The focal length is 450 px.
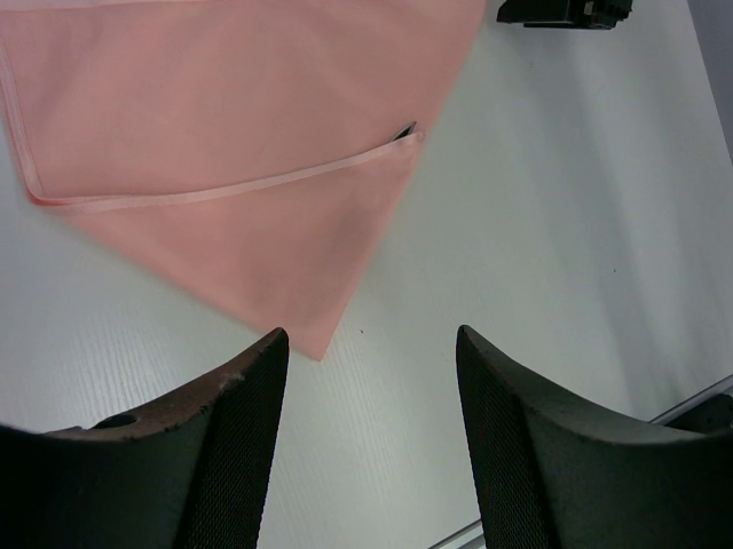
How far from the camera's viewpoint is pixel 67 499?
0.161 feet

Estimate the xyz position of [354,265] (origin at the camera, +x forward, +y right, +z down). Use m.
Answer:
(0.398, -0.016, -0.010)

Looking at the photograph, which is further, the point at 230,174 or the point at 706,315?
the point at 706,315

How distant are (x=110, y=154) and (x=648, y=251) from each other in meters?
0.560

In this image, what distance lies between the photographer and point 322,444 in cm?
37.7

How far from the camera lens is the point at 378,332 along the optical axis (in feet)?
1.318

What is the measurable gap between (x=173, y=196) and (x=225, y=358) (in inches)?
5.28

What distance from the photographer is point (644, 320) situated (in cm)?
51.4

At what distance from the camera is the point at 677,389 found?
1.726ft

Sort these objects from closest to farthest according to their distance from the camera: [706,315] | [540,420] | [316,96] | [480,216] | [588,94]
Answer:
[540,420]
[316,96]
[480,216]
[588,94]
[706,315]

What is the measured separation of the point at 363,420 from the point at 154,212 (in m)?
0.243

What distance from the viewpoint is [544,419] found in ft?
0.249

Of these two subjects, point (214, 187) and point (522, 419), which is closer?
point (522, 419)

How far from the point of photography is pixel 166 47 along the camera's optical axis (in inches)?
13.99

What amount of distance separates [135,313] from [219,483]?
0.292 metres

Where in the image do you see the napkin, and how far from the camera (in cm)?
[228, 113], 36.9 cm

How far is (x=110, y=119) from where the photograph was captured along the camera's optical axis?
33.8cm

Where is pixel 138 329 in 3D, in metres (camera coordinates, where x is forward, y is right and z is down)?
(0.335, -0.177, 0.040)
